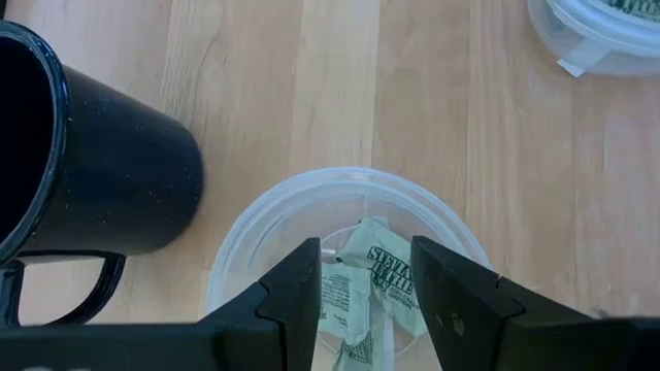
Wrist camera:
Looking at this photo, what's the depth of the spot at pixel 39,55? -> 12 centimeters.
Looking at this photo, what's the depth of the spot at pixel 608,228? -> 15 centimeters.
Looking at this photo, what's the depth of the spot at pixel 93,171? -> 13 centimeters.
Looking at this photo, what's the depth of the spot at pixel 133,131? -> 15 centimeters.
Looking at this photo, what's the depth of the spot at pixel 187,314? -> 19 centimeters.
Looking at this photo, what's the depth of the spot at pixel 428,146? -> 17 centimeters.
